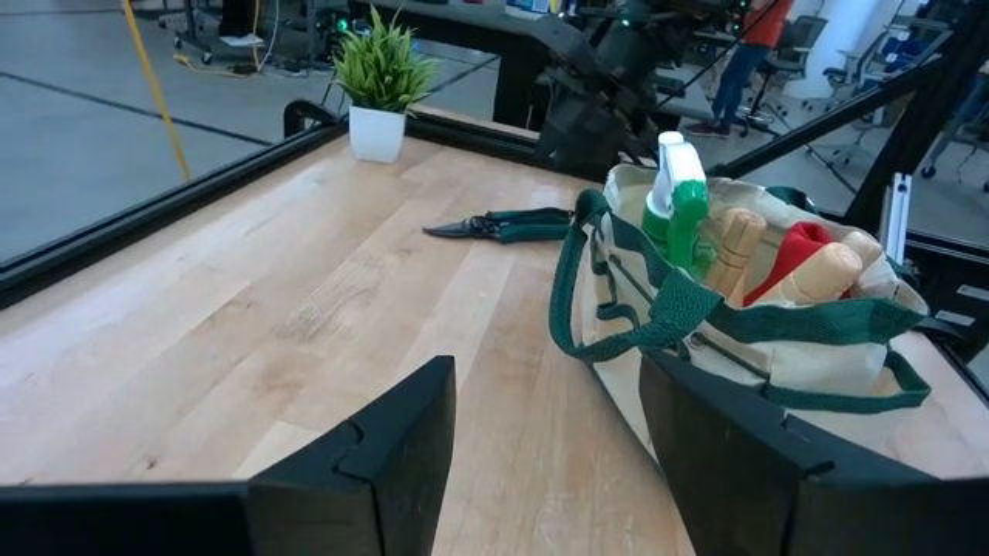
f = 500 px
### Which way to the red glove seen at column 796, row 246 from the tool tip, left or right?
Confirmed: right.

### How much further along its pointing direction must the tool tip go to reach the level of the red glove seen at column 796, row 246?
Approx. 18.5 centimeters.

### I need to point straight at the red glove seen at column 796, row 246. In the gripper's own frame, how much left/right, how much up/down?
The gripper should go 16.4 centimeters right and 2.4 centimeters down.

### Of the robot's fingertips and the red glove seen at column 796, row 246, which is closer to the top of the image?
The red glove seen at column 796, row 246 is closer to the top edge than the robot's fingertips.

